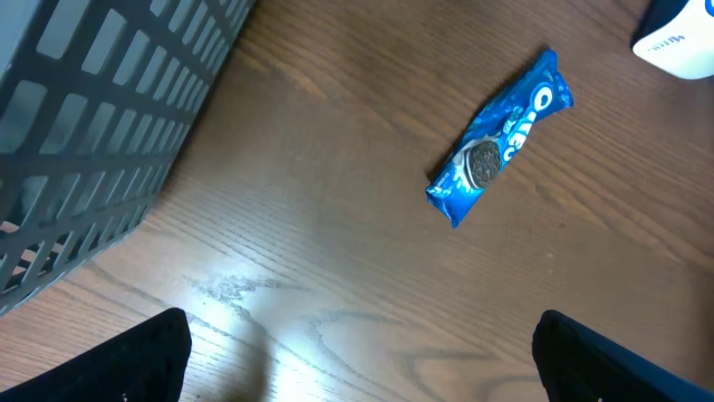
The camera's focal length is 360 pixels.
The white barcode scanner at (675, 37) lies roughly 45 centimetres from the fingertips.
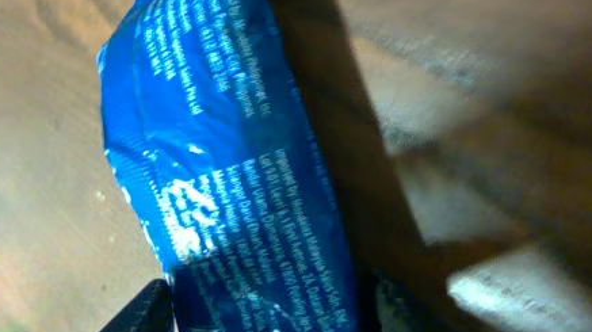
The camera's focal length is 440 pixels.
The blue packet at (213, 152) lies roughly 4 centimetres from the fingertips.
